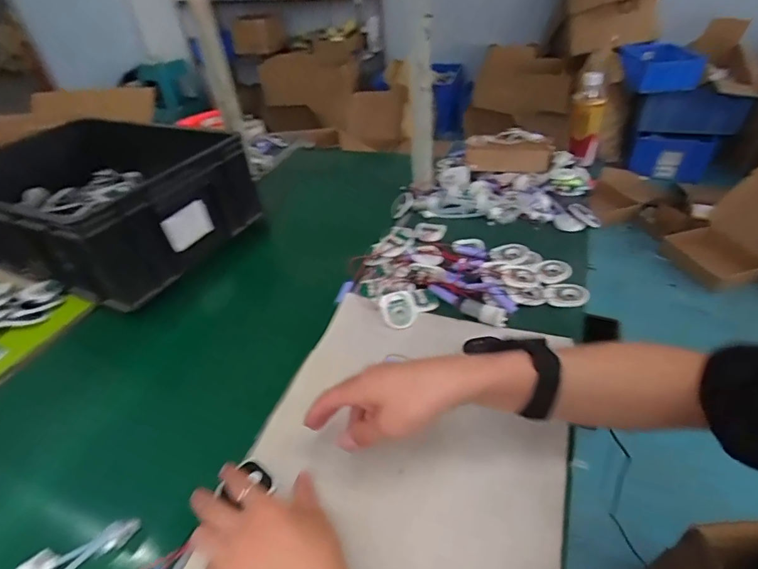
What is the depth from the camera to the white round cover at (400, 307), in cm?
63.4
